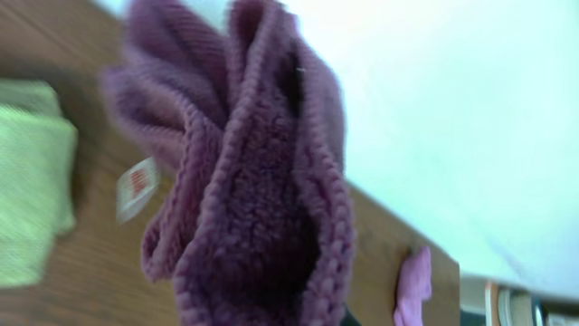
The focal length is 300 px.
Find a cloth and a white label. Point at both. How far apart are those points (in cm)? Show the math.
Cloth: at (37, 134), depth ≈ 18.1 cm
White label: at (137, 184), depth ≈ 30.6 cm
Offset across the image ≈ 4.0 cm
Depth offset = 30.6 - 18.1 = 12.5 cm
Distance = √(offset across the image² + depth offset²) = √(4.0² + 12.5²) = 13.1 cm
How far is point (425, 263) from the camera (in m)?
0.665
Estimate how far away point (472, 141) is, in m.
0.438
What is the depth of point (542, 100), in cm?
35.0
